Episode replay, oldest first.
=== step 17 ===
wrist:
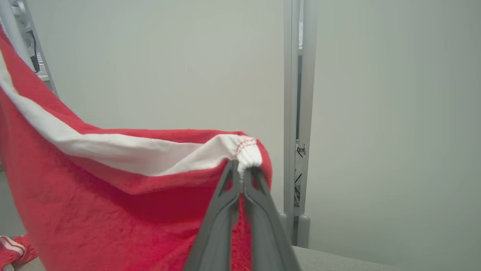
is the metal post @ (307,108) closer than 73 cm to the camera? yes
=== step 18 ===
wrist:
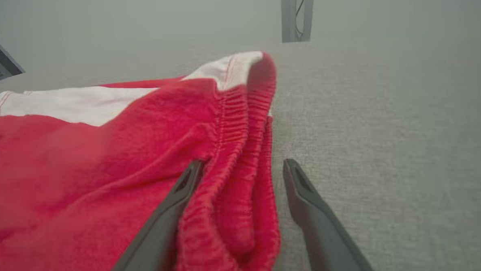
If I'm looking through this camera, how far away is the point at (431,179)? 9.6 cm
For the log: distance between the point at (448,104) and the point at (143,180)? 20.1 cm
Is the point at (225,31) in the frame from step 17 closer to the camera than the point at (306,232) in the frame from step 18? no
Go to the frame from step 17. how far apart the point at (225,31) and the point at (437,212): 74.7 cm
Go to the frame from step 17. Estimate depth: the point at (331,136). 54.7 cm
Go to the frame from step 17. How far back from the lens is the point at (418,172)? 48.8 cm
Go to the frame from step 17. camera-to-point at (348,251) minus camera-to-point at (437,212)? 13.5 cm
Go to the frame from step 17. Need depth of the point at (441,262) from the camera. 52.3 cm
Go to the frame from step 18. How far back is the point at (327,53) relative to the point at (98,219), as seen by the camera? 11.8 cm
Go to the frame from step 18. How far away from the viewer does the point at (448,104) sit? 13.1 cm
